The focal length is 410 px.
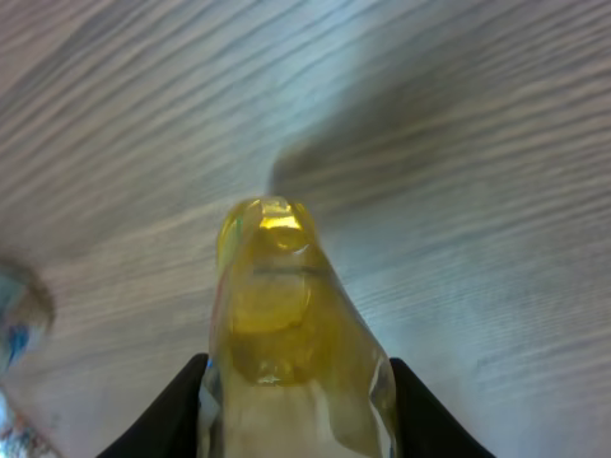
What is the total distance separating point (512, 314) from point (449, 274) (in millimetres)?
50

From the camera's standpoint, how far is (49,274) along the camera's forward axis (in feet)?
0.97

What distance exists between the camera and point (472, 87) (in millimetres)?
210

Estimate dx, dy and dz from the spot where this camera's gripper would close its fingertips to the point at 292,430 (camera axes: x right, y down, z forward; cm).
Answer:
(-0.3, 0.0, -2.4)

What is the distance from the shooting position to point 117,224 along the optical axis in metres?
0.27

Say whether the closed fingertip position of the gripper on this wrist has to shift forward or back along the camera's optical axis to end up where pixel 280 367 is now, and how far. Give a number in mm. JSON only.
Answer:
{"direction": "back", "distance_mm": 17}

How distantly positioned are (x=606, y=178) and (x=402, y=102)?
0.12 meters

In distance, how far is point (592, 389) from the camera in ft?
0.90

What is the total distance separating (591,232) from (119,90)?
0.28 meters

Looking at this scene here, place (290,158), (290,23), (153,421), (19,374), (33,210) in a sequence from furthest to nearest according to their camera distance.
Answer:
(19,374) > (33,210) > (290,158) > (290,23) > (153,421)

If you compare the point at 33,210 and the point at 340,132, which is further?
the point at 33,210

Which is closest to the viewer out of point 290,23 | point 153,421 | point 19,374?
point 153,421

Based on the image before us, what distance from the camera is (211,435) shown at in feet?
0.25

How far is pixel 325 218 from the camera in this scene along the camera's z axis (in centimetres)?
25.0

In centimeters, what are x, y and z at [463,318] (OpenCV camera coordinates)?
(10.3, 5.8, 26.5)

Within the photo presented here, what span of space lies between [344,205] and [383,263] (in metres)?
0.05

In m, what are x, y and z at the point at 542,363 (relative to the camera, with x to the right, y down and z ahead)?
(0.158, 0.089, 0.271)

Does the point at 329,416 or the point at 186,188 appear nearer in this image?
the point at 329,416

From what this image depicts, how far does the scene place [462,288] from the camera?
0.842 feet

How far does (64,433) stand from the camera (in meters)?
0.36

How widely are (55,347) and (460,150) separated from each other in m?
0.33

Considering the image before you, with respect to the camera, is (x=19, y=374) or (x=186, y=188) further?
(x=19, y=374)

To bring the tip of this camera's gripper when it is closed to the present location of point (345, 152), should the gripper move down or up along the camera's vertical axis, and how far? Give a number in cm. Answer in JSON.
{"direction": "up", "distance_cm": 7.8}

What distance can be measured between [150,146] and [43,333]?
7.29 inches

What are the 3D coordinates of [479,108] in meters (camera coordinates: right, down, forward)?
(0.091, -0.063, 0.214)

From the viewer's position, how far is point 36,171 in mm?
263

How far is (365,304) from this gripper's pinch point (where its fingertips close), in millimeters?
180
